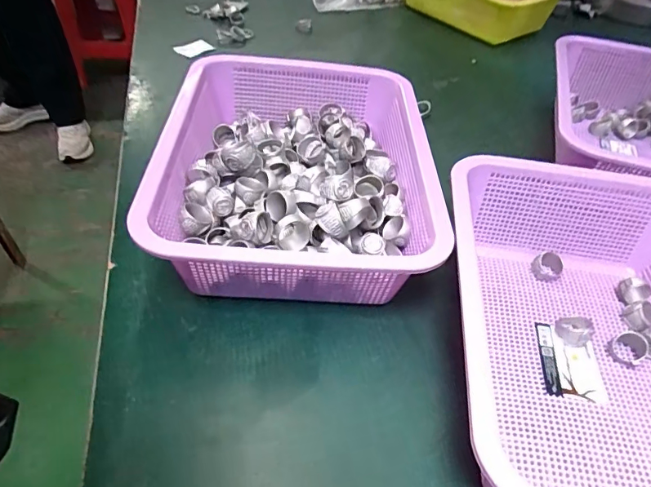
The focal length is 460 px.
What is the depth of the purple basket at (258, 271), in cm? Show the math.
Endpoints: (126, 218), (450, 218)
Physical span ≈ 29.8 cm
Apparent span = 450 - 126 = 324 px
Distance from the camera = focal length · physical span / apparent span = 460 · 29.8 / 324 = 42.3 cm
